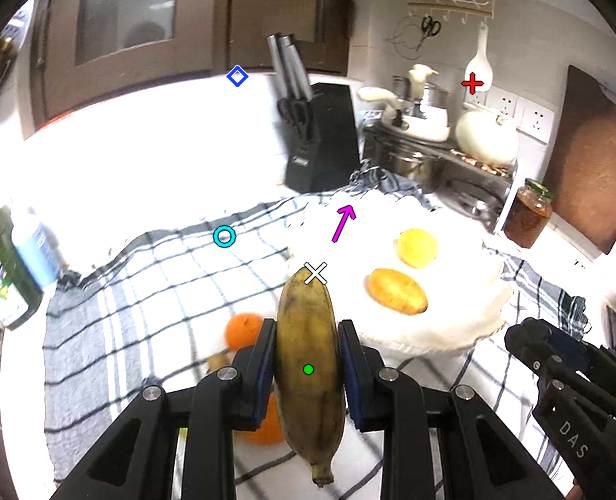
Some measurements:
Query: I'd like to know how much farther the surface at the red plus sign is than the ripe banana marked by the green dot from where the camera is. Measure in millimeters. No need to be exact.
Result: About 314 mm.
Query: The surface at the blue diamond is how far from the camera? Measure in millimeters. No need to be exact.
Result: The camera is 392 mm from the surface at the blue diamond.
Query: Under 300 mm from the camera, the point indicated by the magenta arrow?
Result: no
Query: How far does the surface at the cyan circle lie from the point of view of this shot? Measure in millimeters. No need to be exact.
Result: The camera is 397 mm from the surface at the cyan circle.
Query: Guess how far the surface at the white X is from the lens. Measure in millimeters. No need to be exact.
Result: It's roughly 126 mm from the lens.
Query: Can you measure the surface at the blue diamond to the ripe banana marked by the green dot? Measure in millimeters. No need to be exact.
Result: roughly 501 mm
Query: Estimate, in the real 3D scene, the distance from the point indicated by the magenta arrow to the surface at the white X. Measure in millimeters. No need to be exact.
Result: Close to 275 mm.
